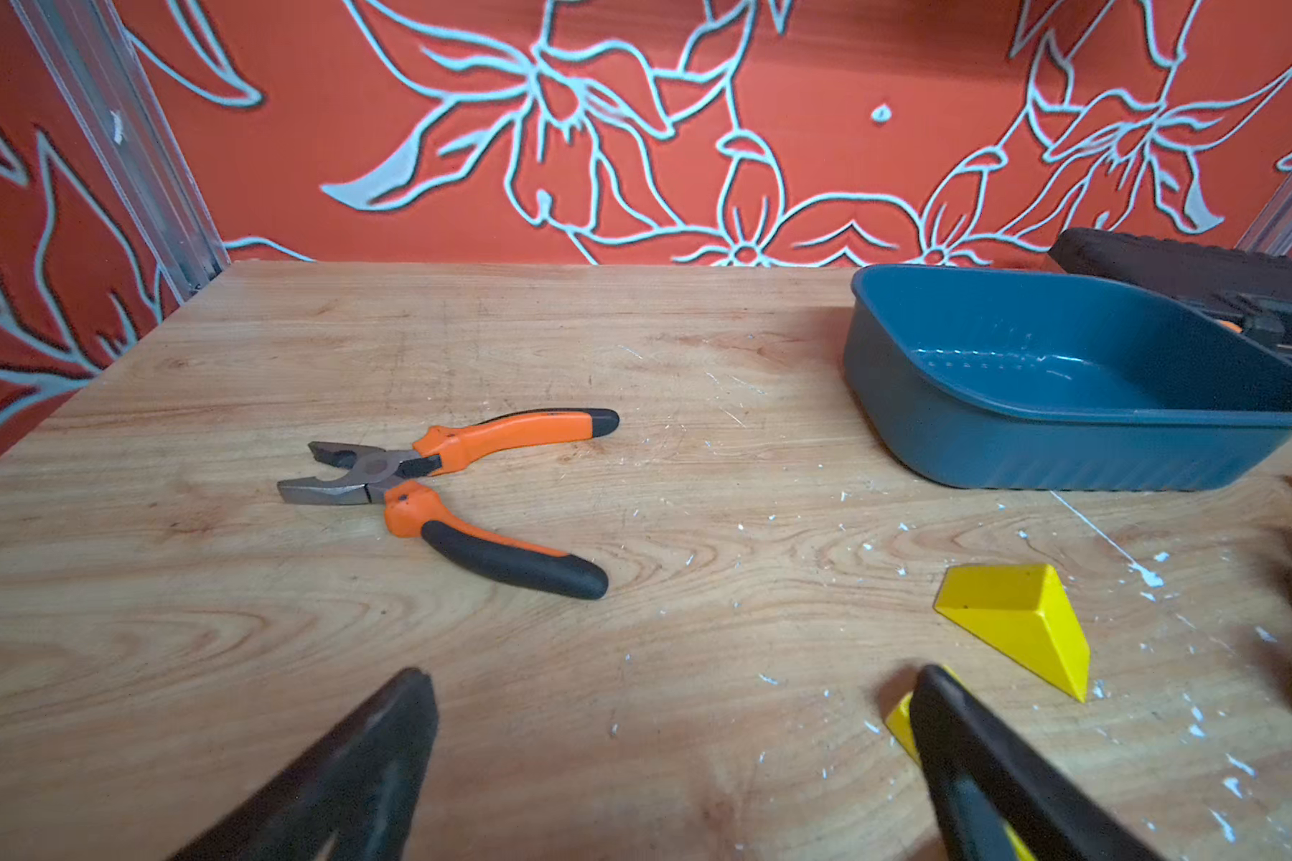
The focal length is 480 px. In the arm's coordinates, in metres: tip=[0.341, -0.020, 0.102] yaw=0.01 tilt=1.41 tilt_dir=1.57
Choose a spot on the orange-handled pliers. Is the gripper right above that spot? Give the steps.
Orange-handled pliers: at (382, 473)
Spot straight below the gripper: (649, 842)
Gap right in the picture: about -0.131 m
Gap up in the picture: about 0.121 m
Picture right, in the arm's axes = (cos(yaw), sin(yaw)) = (cos(0.01), sin(0.01)) = (1.000, 0.010)
Picture up, in the arm's axes = (-sin(yaw), cos(yaw)) = (-0.010, 1.000)
Move = gap right * picture right + gap up * picture up = -0.131 * (1.000, 0.010) + 0.121 * (-0.010, 1.000) = (-0.132, 0.120) m
Target = tip + move = (0.341, -0.020) + (-0.132, 0.120) = (0.209, 0.100) m
Distance to move = sqrt((-0.132)^2 + 0.120^2) = 0.178 m
Lined up (within 0.02 m)? 0.178 >= 0.02, so no
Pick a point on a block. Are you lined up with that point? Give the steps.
Block: at (1008, 602)
Spot straight below the gripper: (649, 842)
Gap right in the picture: about 0.144 m
Gap up in the picture: about 0.070 m
Picture right, in the arm's axes = (cos(yaw), sin(yaw)) = (cos(0.01), sin(0.01)) = (1.000, 0.010)
Picture up, in the arm's axes = (-sin(yaw), cos(yaw)) = (-0.010, 1.000)
Move = gap right * picture right + gap up * picture up = 0.144 * (1.000, 0.010) + 0.070 * (-0.010, 1.000) = (0.143, 0.071) m
Target = tip + move = (0.341, -0.020) + (0.143, 0.071) = (0.484, 0.051) m
Distance to move = sqrt(0.143^2 + 0.071^2) = 0.160 m
Lined up (within 0.02 m)? 0.160 >= 0.02, so no
